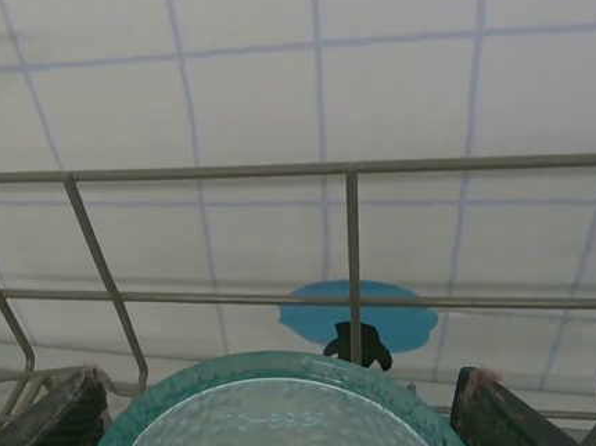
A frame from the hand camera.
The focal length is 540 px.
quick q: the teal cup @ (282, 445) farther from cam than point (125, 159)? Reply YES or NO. NO
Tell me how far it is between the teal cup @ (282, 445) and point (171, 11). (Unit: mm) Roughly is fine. 193 mm
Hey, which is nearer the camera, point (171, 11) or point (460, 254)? point (171, 11)
